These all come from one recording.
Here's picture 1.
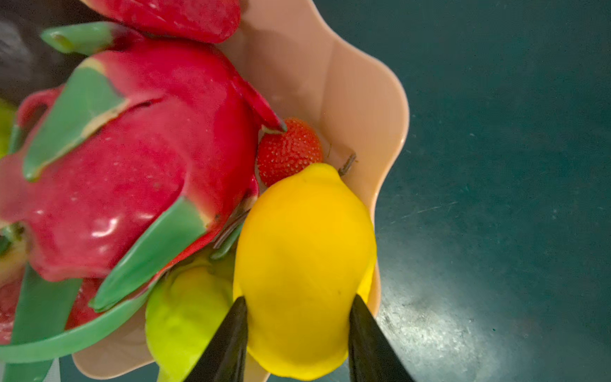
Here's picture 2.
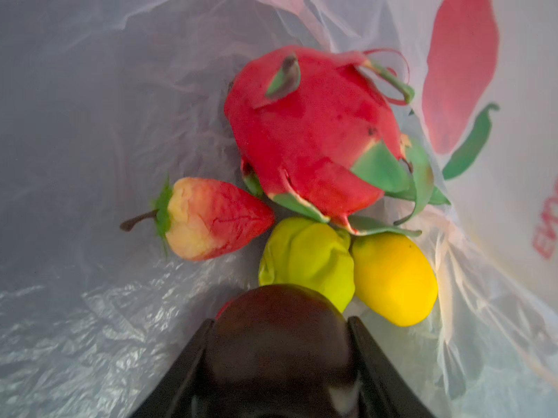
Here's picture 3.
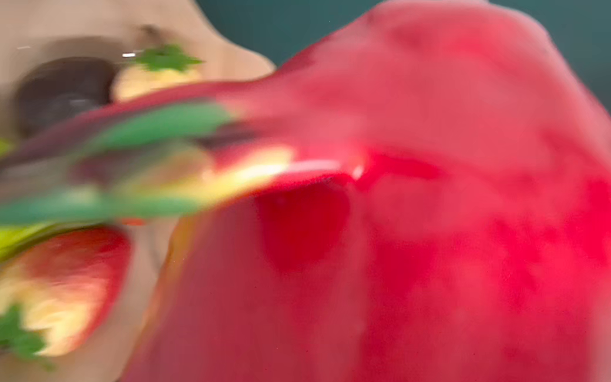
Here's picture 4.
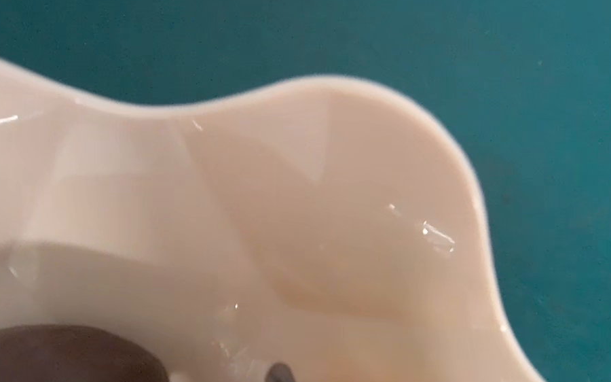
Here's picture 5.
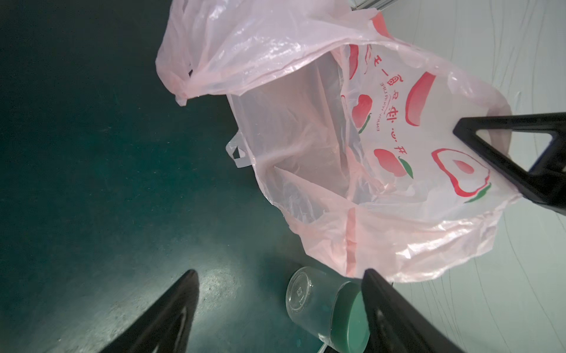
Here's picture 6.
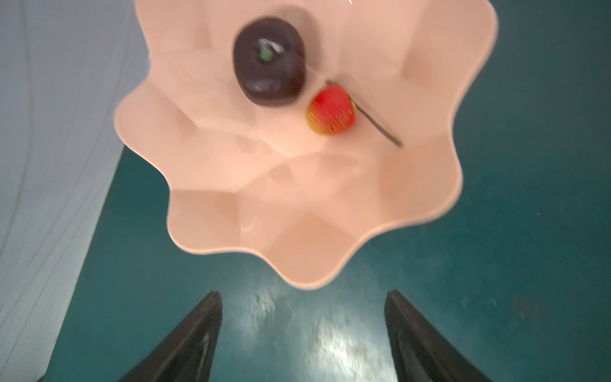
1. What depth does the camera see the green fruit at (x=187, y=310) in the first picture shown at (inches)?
4.3
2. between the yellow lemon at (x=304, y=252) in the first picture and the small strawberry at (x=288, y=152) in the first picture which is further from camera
small strawberry
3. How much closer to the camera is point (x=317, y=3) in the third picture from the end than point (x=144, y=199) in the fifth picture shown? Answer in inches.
2.0
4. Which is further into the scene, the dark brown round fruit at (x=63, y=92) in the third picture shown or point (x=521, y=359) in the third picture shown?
dark brown round fruit at (x=63, y=92) in the third picture shown
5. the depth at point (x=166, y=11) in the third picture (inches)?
10.4
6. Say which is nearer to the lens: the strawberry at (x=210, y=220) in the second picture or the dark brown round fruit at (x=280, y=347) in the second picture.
dark brown round fruit
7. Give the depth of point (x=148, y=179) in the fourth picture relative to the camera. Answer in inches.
3.9
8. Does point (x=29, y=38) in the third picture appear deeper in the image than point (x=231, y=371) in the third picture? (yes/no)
yes
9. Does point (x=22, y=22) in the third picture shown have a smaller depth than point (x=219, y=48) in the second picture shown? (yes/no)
no
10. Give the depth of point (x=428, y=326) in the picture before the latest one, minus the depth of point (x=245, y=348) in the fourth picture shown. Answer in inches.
-2.0
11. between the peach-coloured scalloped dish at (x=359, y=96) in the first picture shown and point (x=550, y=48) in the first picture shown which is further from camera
point (x=550, y=48) in the first picture shown
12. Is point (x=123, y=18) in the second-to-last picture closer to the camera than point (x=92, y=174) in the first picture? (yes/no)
no
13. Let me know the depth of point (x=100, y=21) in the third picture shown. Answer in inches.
10.6
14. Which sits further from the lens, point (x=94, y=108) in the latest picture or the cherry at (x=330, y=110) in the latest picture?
point (x=94, y=108) in the latest picture
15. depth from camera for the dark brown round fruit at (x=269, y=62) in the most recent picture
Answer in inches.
6.2
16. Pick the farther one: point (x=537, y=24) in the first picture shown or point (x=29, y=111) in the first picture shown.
point (x=537, y=24) in the first picture shown
